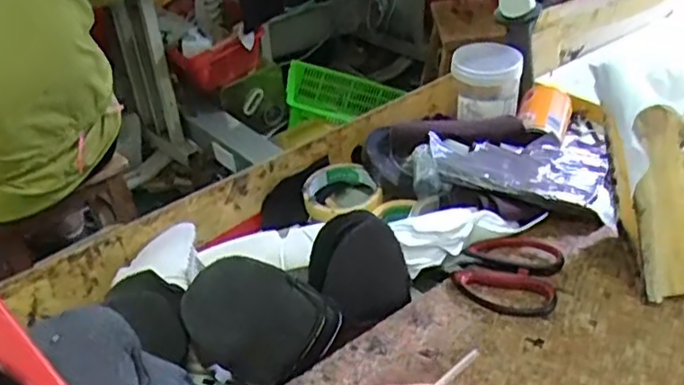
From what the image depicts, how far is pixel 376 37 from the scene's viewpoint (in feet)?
8.795

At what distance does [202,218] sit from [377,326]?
9.14 inches

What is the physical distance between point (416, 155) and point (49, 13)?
75.9 cm

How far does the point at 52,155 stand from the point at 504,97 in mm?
851

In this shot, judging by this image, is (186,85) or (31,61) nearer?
(31,61)

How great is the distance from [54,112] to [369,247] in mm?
841

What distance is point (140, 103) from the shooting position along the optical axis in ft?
6.973

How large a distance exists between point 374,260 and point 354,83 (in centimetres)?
169.3

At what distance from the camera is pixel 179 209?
664 millimetres

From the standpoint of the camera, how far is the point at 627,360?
0.506 metres

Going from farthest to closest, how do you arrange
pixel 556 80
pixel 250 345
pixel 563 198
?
pixel 556 80 → pixel 563 198 → pixel 250 345

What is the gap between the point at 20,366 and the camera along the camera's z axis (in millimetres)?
293

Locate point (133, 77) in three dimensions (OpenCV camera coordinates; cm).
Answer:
(-67.5, -37.2, 207.3)

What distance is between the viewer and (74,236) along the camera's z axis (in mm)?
1837

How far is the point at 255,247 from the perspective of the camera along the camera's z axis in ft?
1.992

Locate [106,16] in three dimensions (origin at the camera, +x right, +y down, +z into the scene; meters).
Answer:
(-0.747, -0.558, 2.029)

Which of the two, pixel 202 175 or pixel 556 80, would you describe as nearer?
pixel 556 80

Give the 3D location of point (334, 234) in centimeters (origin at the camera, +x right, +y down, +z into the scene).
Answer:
(-0.7, 3.6, 55.0)

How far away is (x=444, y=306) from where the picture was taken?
570mm

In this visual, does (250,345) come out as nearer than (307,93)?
Yes

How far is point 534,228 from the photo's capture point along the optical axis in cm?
62.7

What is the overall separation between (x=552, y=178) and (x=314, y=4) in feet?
6.913

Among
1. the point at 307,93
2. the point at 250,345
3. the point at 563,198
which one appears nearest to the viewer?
the point at 250,345
